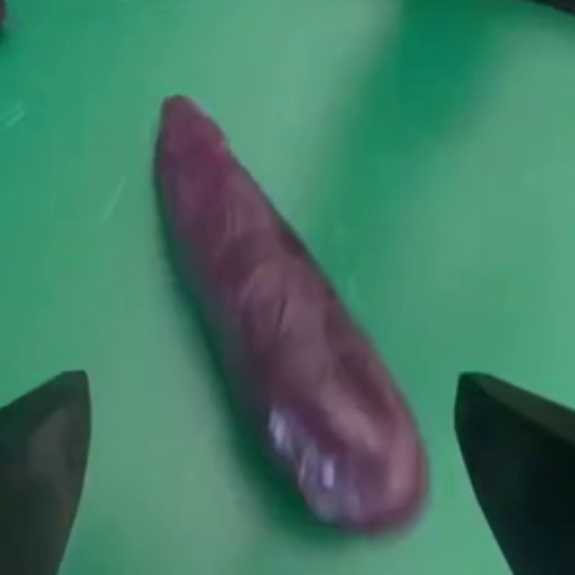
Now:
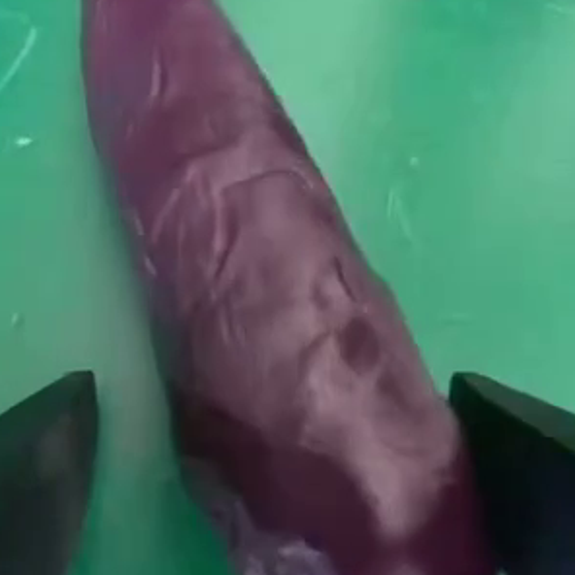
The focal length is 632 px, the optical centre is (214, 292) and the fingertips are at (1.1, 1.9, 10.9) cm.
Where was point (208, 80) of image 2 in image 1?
[256, 221]
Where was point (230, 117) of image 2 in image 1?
[272, 241]
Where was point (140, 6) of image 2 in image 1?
[210, 178]
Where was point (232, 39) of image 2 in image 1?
[261, 195]
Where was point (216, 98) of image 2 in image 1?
[263, 231]
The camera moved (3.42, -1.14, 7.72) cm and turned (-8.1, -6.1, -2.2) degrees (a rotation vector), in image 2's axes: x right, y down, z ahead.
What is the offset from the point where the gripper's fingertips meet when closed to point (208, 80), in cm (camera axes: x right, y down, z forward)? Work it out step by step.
Match in image 1: (256, 221)
Lens distortion: small
With the camera's turn undone = (256, 221) rotated by (8.1, 6.1, 2.2) degrees = (331, 130)
Parallax in x = 331 - 208 = 123 px
Pixels from centre = 331 - 214 = 117 px
Depth = (focal length * move right - pixels from centre * move ahead) / parallax = (632 * 3.42 - 117 * 7.72) / 123 = (2161.44 - 903.24) / 123 = 1258.2 / 123 = 10.2 cm
Right of the camera = (x - centre x) * depth / focal length = (208 - 214) * 10.2 / 632 = -0.1 cm
Down from the camera = (y - centre y) * depth / focal length = (80 - 292) * 10.2 / 632 = -3.4 cm
Offset = (right, down, depth) - fingertips = (-0.1, -3.4, 10.2) - (1.1, 1.9, 10.9) = (-1.2, -5.3, -0.7) cm
Would closing now pinch that exact spot? no
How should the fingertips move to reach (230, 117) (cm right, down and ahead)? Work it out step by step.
Match in image 1: (272, 241)
Lens distortion: small
With the camera's turn undone = (272, 241) rotated by (8.1, 6.1, 2.2) degrees = (347, 151)
Parallax in x = 347 - 230 = 117 px
Pixels from centre = 347 - 214 = 133 px
Depth = (focal length * move right - pixels from centre * move ahead) / parallax = (632 * 3.42 - 133 * 7.72) / 117 = (2161.44 - 1026.76) / 117 = 1134.68 / 117 = 9.7 cm
Right of the camera = (x - centre x) * depth / focal length = (230 - 214) * 9.7 / 632 = 0.2 cm
Down from the camera = (y - centre y) * depth / focal length = (117 - 292) * 9.7 / 632 = -2.7 cm
Offset = (right, down, depth) - fingertips = (0.2, -2.7, 9.7) - (1.1, 1.9, 10.9) = (-0.9, -4.6, -1.2) cm
Would closing now pinch that exact spot? no
